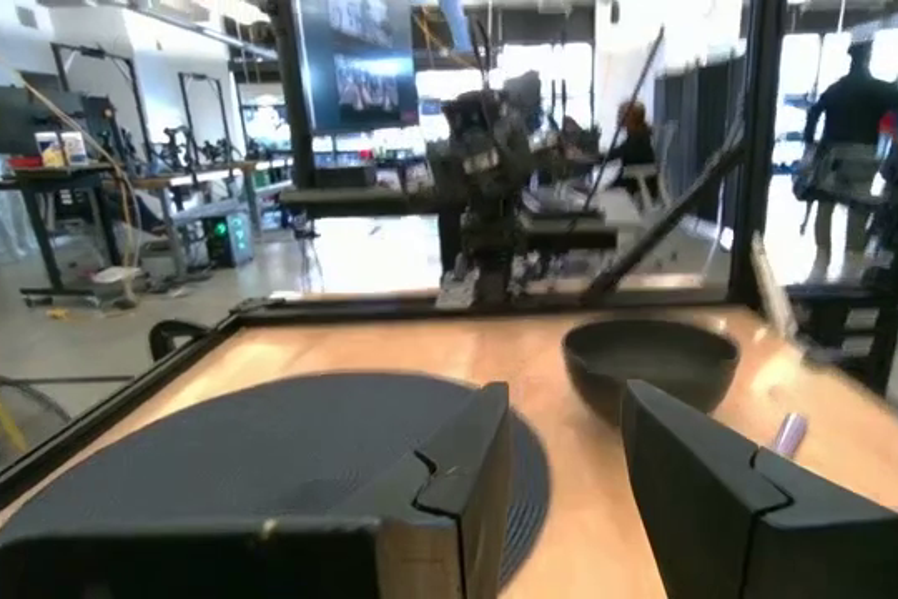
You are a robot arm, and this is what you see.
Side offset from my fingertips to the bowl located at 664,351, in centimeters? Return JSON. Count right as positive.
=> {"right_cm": 13.3}
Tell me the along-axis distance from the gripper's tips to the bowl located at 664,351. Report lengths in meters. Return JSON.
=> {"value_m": 0.368}
